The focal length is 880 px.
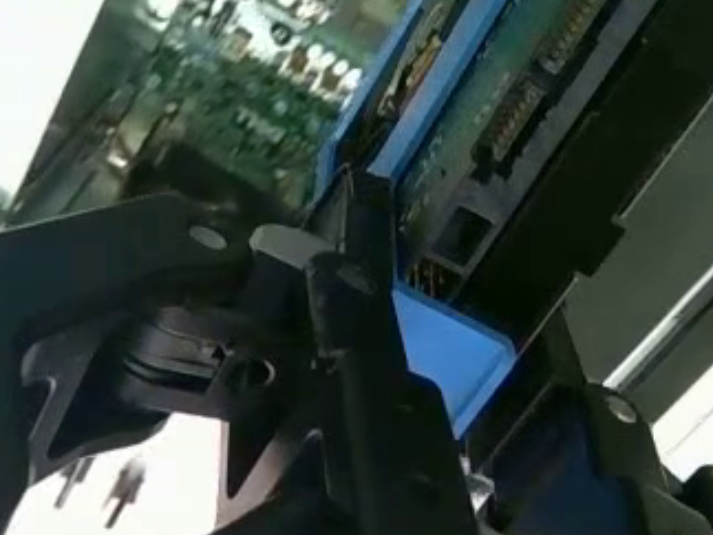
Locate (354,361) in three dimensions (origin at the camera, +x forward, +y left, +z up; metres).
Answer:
(0.094, 0.000, -0.010)

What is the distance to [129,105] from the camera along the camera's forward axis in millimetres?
458

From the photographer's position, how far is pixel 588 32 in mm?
117

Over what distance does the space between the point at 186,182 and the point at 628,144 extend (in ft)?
0.996

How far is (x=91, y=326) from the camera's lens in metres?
0.092

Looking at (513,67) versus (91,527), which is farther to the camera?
(91,527)

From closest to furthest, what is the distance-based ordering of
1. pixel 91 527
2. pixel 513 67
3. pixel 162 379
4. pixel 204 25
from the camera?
pixel 162 379 < pixel 513 67 < pixel 204 25 < pixel 91 527

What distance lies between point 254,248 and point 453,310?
1.14 inches

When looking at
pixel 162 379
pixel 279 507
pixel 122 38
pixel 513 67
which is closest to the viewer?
pixel 279 507

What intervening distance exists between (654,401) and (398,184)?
23.0 cm

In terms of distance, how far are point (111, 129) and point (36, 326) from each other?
0.381 m

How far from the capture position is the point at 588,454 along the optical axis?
4.42 inches

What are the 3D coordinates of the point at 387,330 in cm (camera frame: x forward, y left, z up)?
(10.4, -0.4, -0.8)

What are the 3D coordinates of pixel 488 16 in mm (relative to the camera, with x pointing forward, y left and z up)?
(141, -21, 40)

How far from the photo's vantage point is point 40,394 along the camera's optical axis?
0.305 feet

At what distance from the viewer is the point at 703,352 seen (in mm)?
331

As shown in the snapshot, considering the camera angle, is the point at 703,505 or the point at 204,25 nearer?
the point at 703,505

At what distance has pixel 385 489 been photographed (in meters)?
0.077

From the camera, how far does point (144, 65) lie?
0.450 meters

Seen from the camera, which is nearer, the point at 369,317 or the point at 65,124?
the point at 369,317

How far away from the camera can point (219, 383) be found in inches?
4.22

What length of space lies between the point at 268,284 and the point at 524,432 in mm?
45

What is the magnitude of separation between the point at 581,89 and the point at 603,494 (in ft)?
0.175
